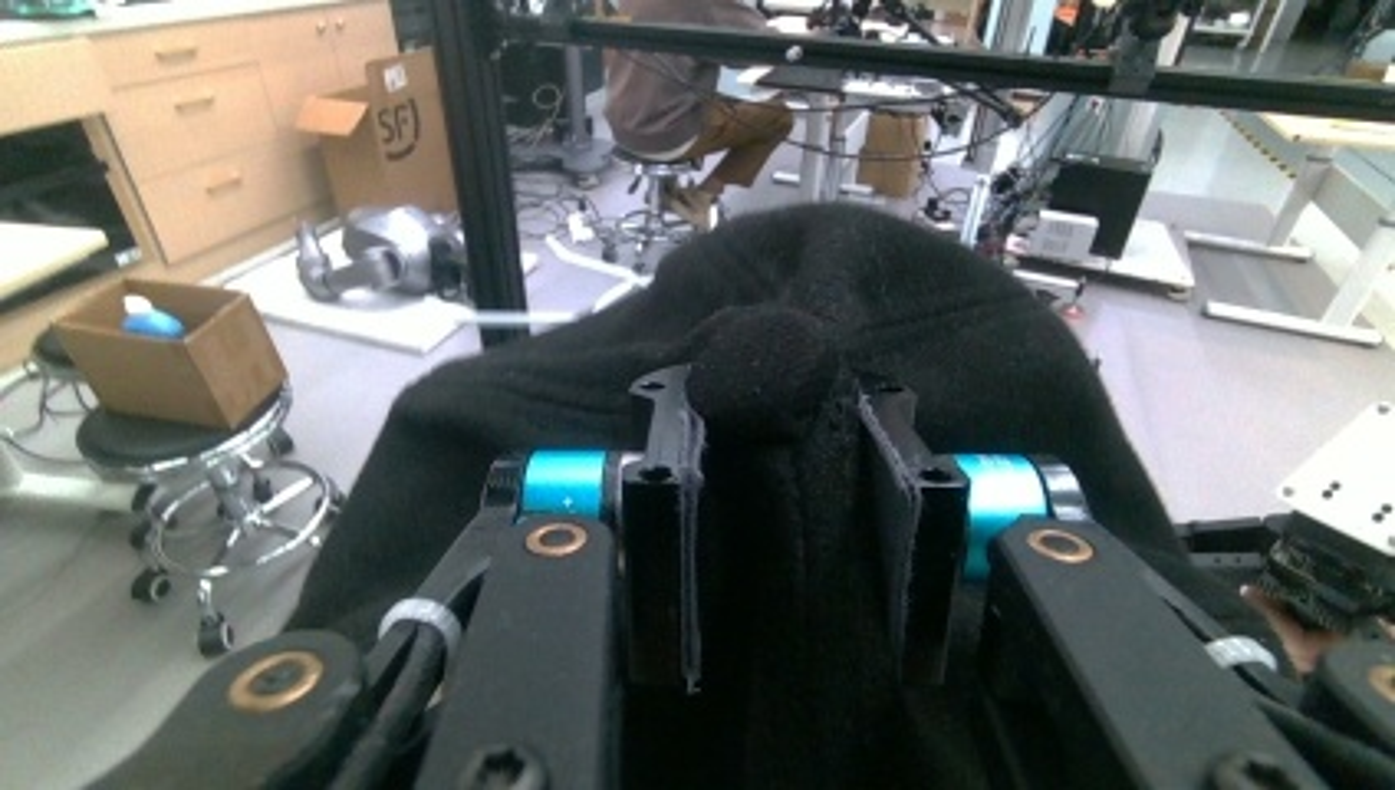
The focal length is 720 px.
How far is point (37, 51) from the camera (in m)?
1.897
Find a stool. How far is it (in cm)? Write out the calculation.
Position in the image: (238, 505)
Edge pixels: (133, 540), (316, 474)
Span in the image = √((316 - 133)² + (540 - 474)²) = 195 px
Physical span ≈ 37.7 cm
Depth = focal length × physical span / span in the image = 720 × 37.7 / 195 = 139.2 cm
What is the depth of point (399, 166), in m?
2.705
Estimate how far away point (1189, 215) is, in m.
3.239
